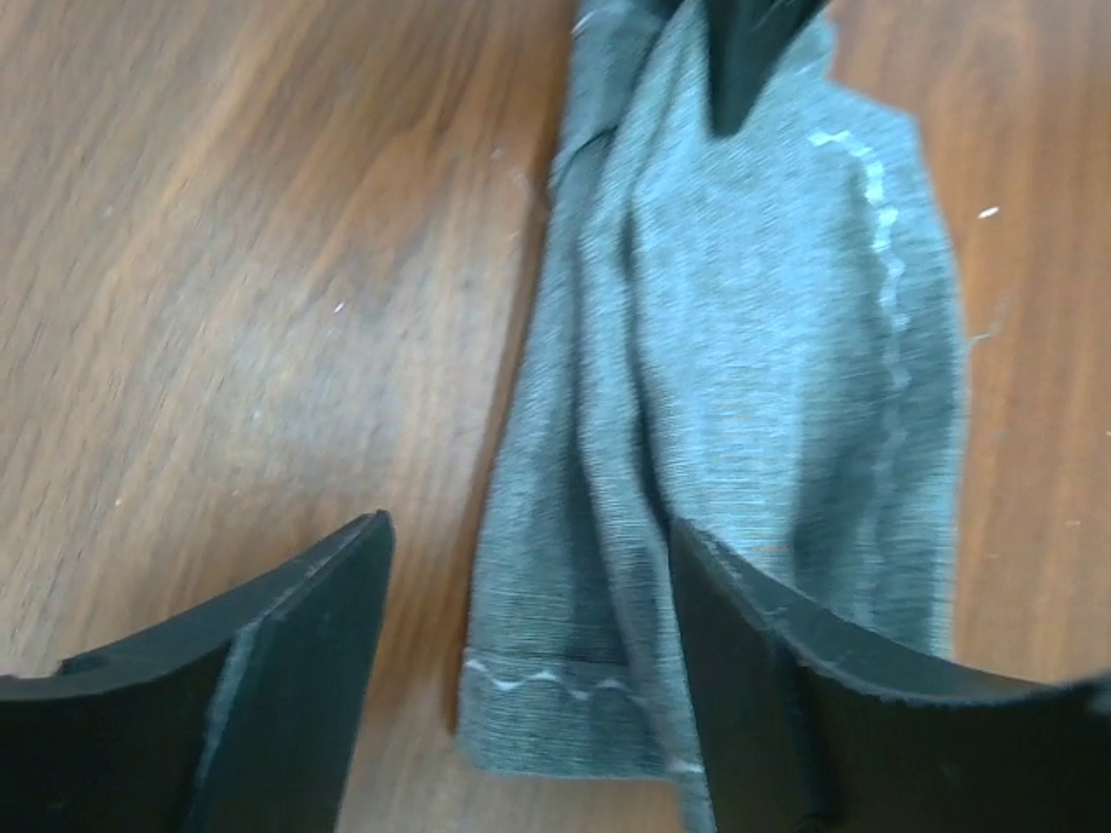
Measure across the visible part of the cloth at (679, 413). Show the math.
Real size ~ 13.5 cm
Endpoints: (517, 391), (960, 453)
Size in the image = sqrt((960 - 517)**2 + (453 - 391)**2) = 447 px
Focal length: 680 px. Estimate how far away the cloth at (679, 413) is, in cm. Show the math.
Depth = focal length * real size / size in the image = 680 * 13.5 / 447 = 20.5 cm
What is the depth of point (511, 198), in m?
0.202
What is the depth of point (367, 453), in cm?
18.1
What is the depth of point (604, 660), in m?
0.187
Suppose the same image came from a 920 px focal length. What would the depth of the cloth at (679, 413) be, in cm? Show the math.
Depth = focal length * real size / size in the image = 920 * 13.5 / 447 = 27.8 cm
